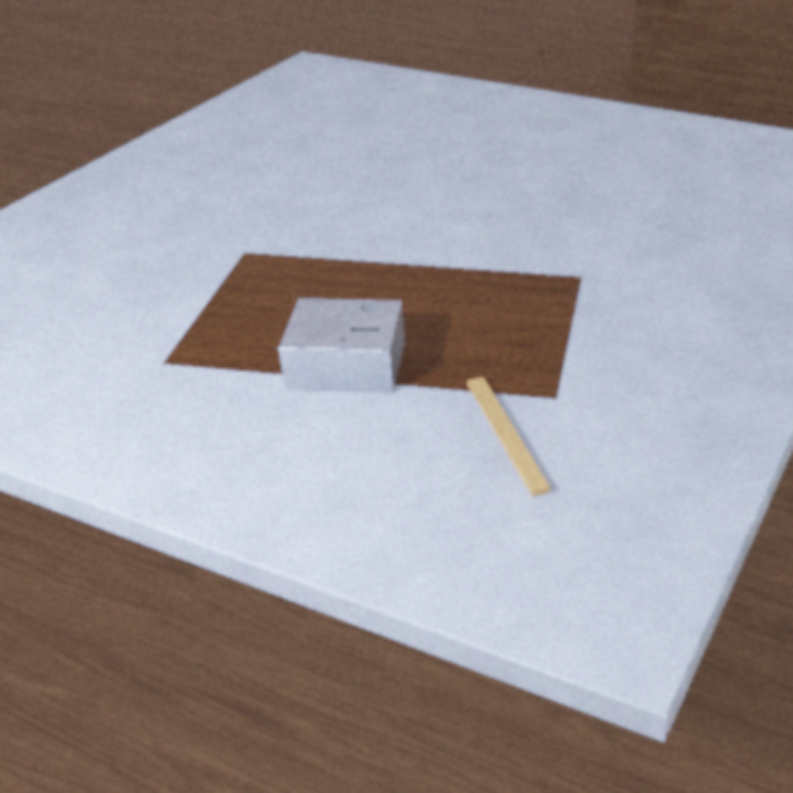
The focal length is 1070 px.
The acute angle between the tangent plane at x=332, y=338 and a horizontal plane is 1 degree.
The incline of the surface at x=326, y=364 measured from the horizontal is 90 degrees.
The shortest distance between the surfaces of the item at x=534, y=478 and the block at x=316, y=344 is 7.0 cm.
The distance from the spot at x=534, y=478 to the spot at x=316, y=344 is 25.0 cm.
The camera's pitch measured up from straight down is 55 degrees.
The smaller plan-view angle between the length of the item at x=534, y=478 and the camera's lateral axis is 75 degrees.
